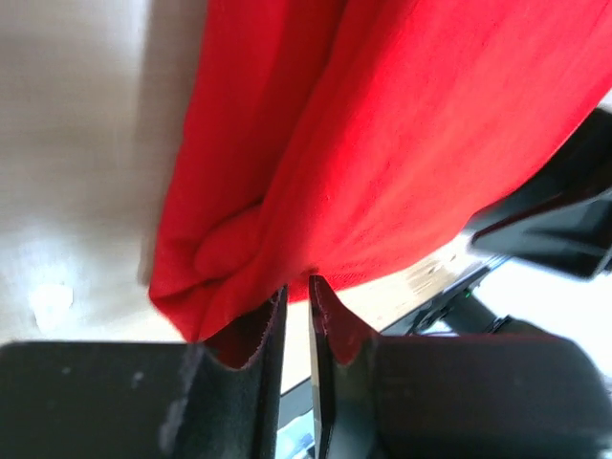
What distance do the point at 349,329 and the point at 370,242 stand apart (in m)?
0.083

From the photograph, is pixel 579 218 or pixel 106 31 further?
pixel 579 218

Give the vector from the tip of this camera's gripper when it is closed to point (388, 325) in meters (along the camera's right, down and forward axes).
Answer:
(0.095, 0.087, 0.271)

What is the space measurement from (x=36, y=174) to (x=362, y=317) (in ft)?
0.914

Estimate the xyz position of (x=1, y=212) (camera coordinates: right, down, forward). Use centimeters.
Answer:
(-6.1, -0.4, 7.4)

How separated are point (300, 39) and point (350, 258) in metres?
0.102

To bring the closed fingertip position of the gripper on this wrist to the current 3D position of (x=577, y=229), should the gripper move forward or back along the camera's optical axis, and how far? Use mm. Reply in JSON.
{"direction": "forward", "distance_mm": 100}

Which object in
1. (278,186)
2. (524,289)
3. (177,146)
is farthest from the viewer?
(524,289)

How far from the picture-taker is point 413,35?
95 millimetres

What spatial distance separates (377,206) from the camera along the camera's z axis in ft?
0.472

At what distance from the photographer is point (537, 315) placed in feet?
2.537

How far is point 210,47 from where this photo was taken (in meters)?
0.076

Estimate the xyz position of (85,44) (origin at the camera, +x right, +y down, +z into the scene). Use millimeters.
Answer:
(-38, -32, 64)

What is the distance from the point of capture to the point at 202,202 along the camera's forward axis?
0.103 m

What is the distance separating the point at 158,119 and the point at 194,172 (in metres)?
0.017

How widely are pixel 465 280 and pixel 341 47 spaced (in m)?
0.525

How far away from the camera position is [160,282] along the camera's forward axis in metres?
0.114

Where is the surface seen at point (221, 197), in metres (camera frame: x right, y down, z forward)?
(-0.024, -0.010, 0.106)

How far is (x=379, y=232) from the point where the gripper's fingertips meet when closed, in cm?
4.2

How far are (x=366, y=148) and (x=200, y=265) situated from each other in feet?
0.205

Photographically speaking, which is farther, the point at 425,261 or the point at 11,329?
the point at 425,261

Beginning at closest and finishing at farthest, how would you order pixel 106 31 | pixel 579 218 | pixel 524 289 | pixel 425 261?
pixel 106 31
pixel 579 218
pixel 425 261
pixel 524 289

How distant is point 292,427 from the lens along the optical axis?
438 millimetres

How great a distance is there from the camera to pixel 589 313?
71.4 centimetres

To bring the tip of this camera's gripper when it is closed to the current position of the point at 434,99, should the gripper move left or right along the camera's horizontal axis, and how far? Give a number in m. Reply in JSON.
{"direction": "right", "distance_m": 0.044}

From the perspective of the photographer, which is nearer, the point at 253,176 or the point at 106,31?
the point at 106,31

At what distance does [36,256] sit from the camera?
86 mm
